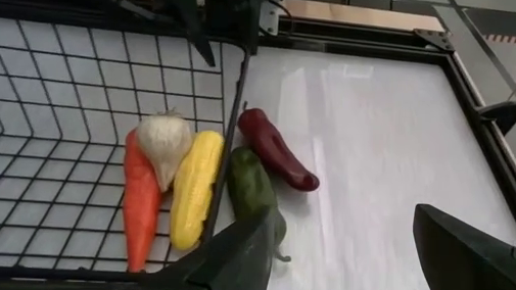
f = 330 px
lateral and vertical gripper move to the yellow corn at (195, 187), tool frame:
11.5 cm left / 7.2 cm down.
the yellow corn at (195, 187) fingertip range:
22.8 cm.
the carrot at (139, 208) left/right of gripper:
Left.
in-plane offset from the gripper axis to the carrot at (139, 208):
16.1 cm left / 8.4 cm down.
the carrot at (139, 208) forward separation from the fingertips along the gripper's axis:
16.3 cm.
